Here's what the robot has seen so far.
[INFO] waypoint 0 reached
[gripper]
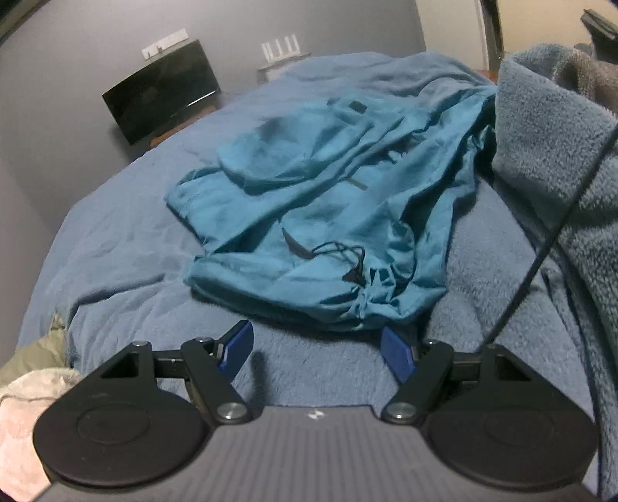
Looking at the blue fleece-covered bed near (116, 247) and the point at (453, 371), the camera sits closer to the point at (453, 371).
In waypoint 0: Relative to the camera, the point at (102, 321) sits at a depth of 34.4 cm.
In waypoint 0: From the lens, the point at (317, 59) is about 109.8 cm away.
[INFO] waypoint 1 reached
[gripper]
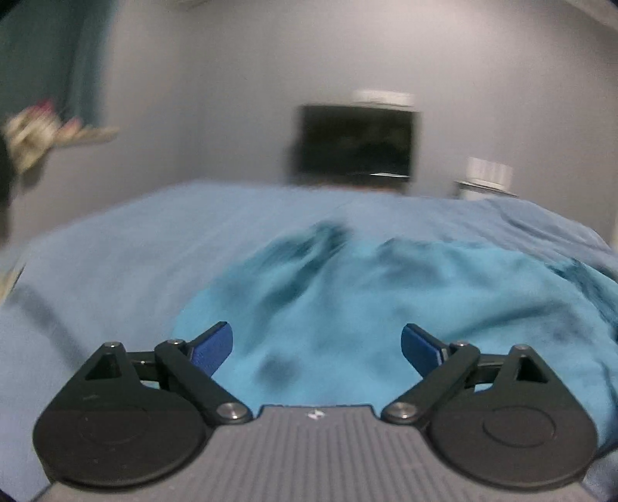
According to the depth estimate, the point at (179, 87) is 188.9 cm from the camera.
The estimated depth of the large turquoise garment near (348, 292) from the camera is 37.5 cm.
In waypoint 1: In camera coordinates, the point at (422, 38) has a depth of 146.0 cm.
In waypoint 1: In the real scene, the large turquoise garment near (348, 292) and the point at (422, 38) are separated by 204.6 cm, point to point.
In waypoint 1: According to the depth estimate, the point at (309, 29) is 158.0 cm from the camera.
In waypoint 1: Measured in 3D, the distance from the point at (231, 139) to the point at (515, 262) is 208.9 cm.
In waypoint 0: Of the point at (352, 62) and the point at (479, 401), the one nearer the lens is the point at (479, 401).
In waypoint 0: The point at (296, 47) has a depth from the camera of 187.4 cm.
